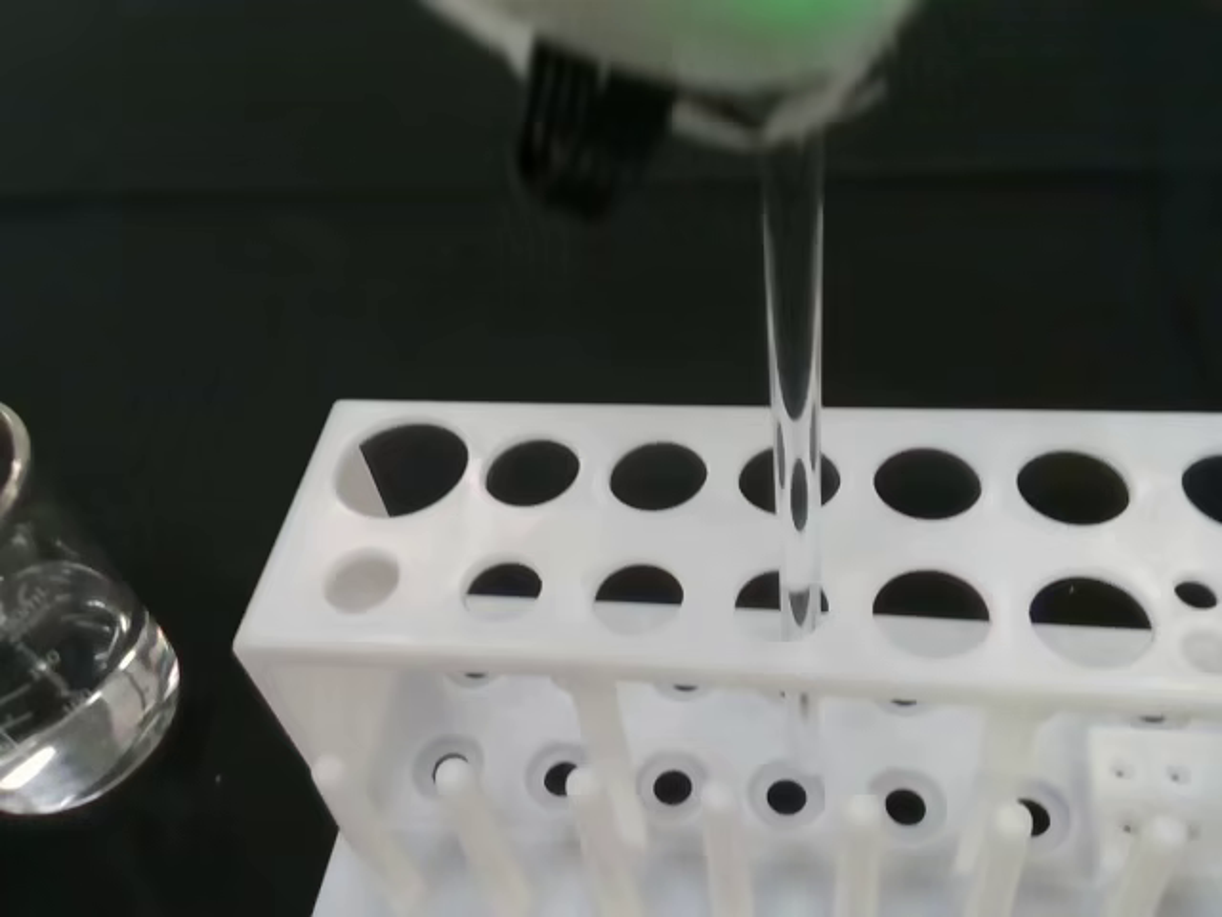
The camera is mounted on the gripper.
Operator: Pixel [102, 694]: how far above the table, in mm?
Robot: 29mm
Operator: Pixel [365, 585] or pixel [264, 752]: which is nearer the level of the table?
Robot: pixel [264, 752]
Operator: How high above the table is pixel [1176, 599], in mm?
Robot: 88mm
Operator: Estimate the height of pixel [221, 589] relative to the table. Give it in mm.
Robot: 0mm
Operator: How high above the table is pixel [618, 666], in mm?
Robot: 88mm
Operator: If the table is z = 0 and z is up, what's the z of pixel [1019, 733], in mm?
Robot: 73mm
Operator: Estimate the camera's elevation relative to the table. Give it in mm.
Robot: 280mm
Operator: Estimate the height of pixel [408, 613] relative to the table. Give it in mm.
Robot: 89mm
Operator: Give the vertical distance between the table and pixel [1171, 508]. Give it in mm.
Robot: 89mm
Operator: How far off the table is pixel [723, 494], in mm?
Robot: 89mm
